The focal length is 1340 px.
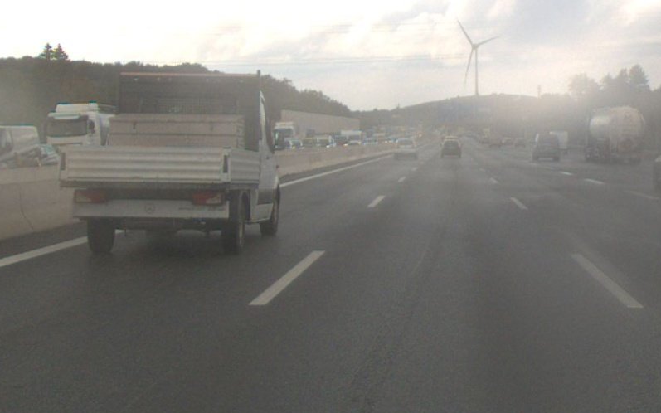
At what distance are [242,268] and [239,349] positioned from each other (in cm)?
590

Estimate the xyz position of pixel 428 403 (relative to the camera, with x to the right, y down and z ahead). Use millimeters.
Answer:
(556, 1060, 7633)

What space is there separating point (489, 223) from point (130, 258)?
1023 cm

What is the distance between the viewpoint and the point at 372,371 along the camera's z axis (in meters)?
8.80

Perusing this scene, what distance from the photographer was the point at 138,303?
1238cm

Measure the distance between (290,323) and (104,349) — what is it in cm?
171

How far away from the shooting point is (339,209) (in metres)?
28.2

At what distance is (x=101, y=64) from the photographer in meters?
17.6

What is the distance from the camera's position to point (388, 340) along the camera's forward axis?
33.4 feet

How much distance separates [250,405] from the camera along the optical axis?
7.75m

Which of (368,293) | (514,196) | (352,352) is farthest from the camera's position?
(514,196)

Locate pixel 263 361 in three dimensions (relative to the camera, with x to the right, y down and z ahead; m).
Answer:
(-0.45, 0.99, 9.21)

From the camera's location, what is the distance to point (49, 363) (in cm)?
920

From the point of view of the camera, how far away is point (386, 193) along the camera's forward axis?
36.2 metres

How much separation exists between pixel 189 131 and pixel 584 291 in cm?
580

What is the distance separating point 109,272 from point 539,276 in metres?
4.78

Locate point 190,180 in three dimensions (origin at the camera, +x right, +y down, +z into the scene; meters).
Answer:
(-1.52, -0.28, 14.94)

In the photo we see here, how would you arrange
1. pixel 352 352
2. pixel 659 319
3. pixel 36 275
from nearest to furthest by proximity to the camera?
1. pixel 352 352
2. pixel 659 319
3. pixel 36 275

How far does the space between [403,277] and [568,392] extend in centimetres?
681

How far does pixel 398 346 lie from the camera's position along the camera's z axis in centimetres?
978

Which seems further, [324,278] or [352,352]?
[324,278]

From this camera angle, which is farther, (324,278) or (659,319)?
(324,278)

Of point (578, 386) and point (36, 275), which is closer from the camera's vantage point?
point (578, 386)
